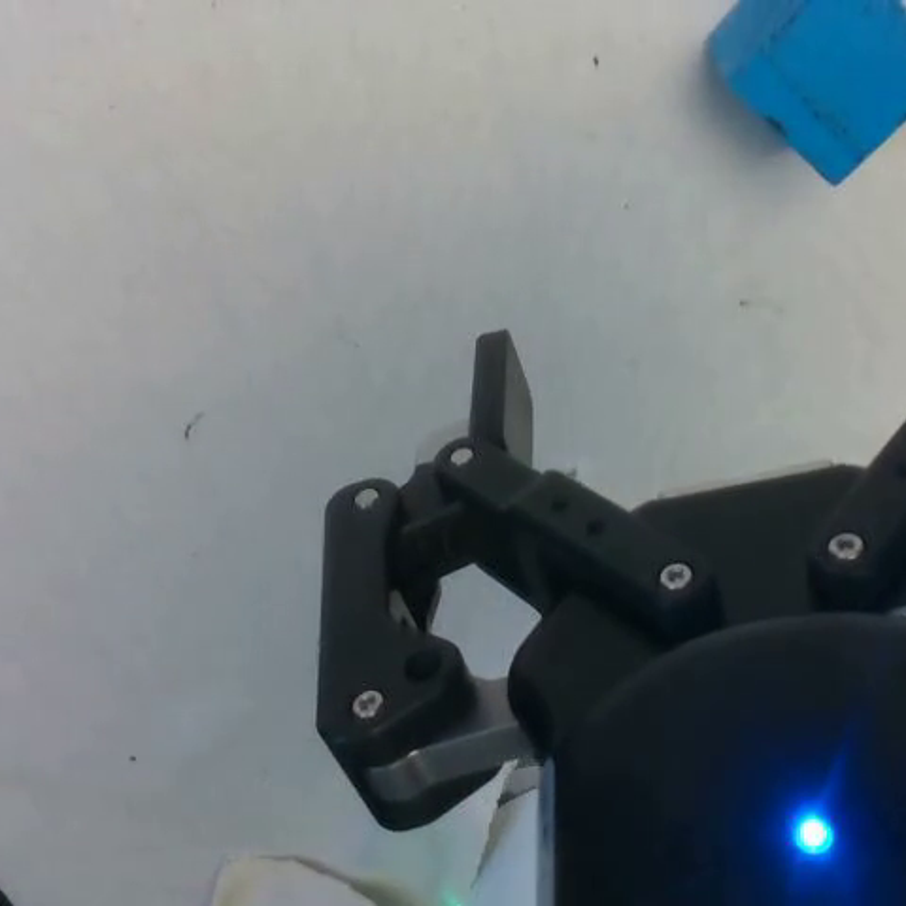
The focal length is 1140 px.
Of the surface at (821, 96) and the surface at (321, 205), the surface at (321, 205) is lower.
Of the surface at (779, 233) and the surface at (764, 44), the surface at (779, 233) is lower.
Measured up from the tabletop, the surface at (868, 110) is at fifty-one millimetres.
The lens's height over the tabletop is three hundred ninety millimetres.
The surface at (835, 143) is fifty millimetres above the tabletop.
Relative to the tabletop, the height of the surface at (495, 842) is seventeen millimetres.
